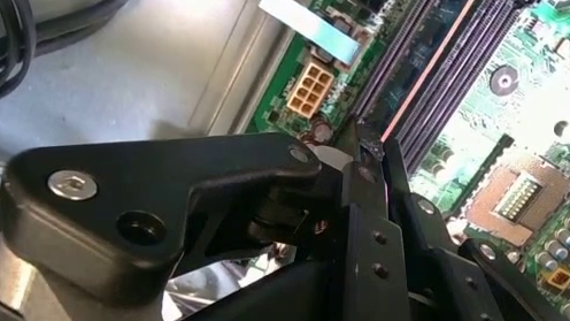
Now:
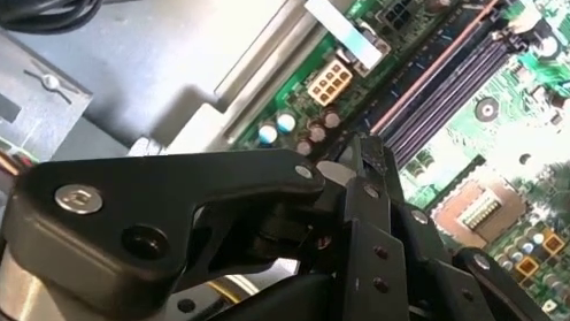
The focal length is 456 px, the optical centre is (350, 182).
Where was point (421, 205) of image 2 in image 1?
[446, 204]
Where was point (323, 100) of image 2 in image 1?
[307, 112]
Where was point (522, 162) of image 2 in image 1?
[558, 133]
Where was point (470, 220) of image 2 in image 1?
[508, 210]
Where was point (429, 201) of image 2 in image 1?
[455, 199]
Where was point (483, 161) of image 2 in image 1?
[510, 141]
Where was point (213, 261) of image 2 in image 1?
on the gripper
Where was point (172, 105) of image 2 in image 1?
hidden
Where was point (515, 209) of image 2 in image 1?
[559, 188]
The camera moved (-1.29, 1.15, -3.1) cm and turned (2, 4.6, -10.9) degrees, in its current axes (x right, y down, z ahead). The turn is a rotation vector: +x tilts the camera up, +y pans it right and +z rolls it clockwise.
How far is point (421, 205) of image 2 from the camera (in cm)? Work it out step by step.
Same point in image 1: (446, 204)
Lens distortion: small
With the camera's turn undone = (446, 204) rotated by (-2, -4.6, 10.9) degrees = (401, 234)
Parallax in y = 234 - 205 = 29 px
Pixels from centre = 234 - 182 = 52 px
Depth = (focal length * move down - pixels from centre * move ahead) / parallax = (456 * 1.15 - 52 * (-3.1)) / 29 = (524.4 - (-161.2)) / 29 = 685.6 / 29 = 23.6 cm
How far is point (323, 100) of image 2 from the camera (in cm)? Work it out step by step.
Same point in image 1: (307, 112)
Lens distortion: small
With the camera's turn undone = (307, 112) rotated by (-2, -4.6, 10.9) degrees = (283, 117)
Parallax in x = 283 - 323 = -40 px
Pixels from centre = 283 - 350 = -67 px
Depth = (focal length * move right - pixels from centre * move ahead) / parallax = (456 * (-1.29) - (-67) * (-3.1)) / (-40) = (-588.24 - 207.7) / (-40) = -795.94 / (-40) = 19.9 cm
